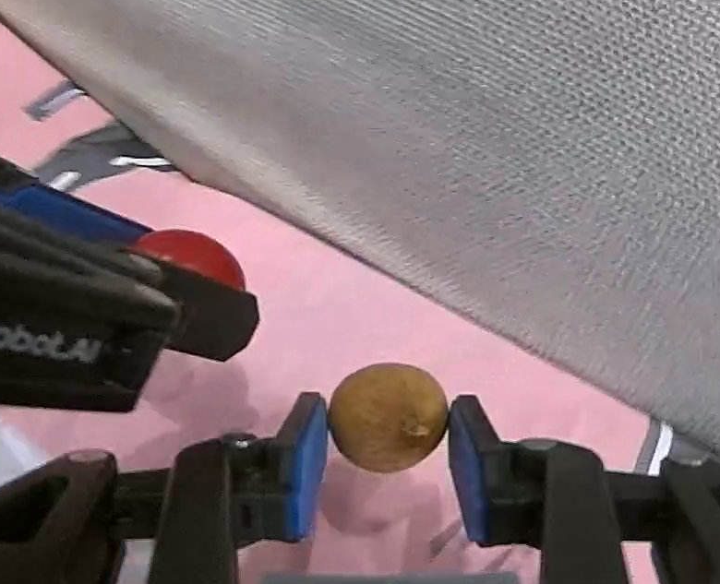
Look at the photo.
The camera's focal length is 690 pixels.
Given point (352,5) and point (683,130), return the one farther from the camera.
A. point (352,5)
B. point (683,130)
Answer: A. point (352,5)
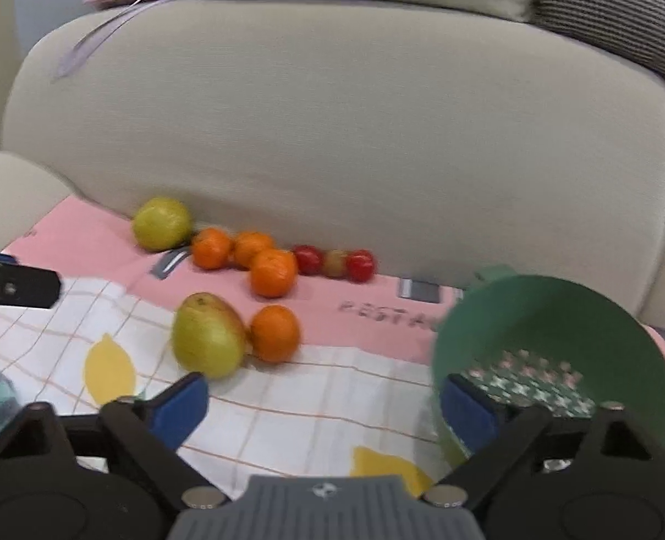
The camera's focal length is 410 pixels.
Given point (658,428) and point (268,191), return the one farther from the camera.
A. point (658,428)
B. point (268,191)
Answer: B. point (268,191)
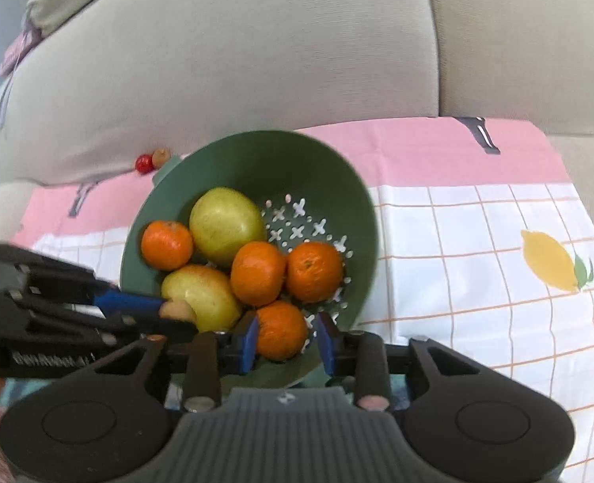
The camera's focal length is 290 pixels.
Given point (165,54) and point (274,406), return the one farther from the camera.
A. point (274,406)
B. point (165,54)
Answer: B. point (165,54)
